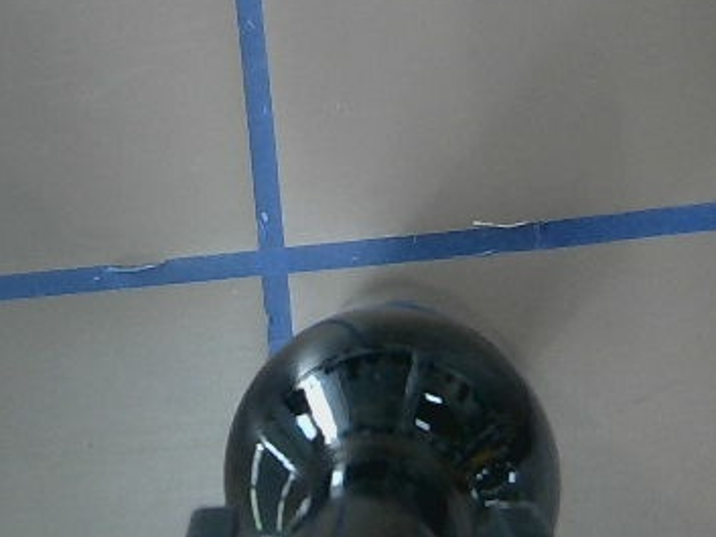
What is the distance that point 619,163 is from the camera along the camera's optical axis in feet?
1.13

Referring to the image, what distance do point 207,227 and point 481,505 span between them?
0.20 metres

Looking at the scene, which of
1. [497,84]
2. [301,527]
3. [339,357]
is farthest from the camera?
[497,84]

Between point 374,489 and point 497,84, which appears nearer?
point 374,489

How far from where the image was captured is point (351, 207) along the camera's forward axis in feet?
1.16

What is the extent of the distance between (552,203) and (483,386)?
0.512 feet

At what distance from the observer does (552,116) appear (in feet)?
1.13

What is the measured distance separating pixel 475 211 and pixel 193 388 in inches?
5.00

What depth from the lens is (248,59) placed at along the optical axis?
13.91 inches

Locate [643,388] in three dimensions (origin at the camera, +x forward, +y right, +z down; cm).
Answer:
(34.9, 10.3, 4.3)

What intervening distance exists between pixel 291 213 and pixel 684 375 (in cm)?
15.4

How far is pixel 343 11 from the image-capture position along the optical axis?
0.35 m

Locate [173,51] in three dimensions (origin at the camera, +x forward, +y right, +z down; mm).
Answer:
(356, -71, -84)

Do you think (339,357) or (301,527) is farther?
(339,357)

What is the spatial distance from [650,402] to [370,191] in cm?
12.7

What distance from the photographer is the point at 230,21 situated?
35.3 cm

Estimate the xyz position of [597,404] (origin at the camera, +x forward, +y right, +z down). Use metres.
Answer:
(0.350, 0.087, 0.049)

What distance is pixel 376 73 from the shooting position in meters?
0.35

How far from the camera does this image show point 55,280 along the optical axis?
36.5 centimetres

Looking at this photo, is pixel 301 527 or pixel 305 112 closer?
pixel 301 527

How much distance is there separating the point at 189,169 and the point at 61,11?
8.2 cm

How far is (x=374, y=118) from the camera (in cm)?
35.1

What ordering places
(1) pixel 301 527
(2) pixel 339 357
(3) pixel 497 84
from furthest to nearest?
(3) pixel 497 84 → (2) pixel 339 357 → (1) pixel 301 527
